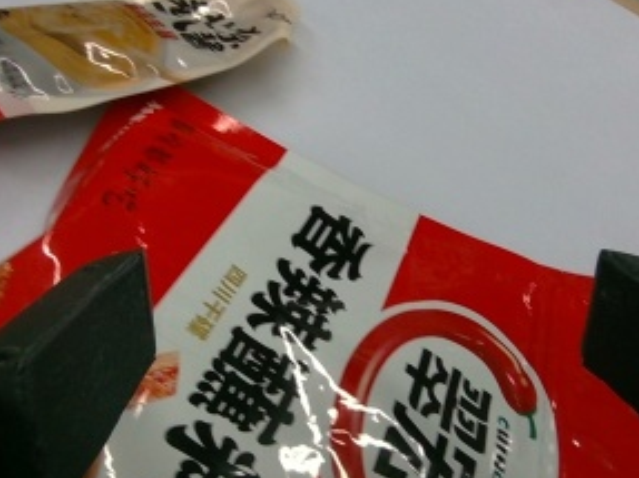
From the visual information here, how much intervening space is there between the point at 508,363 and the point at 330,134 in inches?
4.56

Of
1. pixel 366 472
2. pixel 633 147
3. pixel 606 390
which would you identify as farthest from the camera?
pixel 633 147

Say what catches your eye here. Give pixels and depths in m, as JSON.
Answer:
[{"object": "red chilli pouch", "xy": [346, 361], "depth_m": 0.142}]

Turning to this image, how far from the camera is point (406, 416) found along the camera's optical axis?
0.135 m

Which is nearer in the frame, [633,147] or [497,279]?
[497,279]

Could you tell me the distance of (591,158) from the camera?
23.9 centimetres

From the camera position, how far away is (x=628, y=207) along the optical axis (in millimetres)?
223

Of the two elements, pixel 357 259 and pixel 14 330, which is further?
pixel 357 259

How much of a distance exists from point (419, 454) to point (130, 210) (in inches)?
4.14

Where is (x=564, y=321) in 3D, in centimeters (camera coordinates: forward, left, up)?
(16.6, -8.5, -2.9)

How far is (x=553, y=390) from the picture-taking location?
0.487 feet

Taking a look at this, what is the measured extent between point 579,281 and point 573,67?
6.72 inches

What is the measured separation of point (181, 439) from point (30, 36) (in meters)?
0.145

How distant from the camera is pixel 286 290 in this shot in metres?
0.152

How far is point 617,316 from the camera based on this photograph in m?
0.083

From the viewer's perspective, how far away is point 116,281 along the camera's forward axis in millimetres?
79

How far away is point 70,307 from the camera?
2.70 inches

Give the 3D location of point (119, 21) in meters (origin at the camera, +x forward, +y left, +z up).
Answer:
(0.188, 0.078, 0.085)
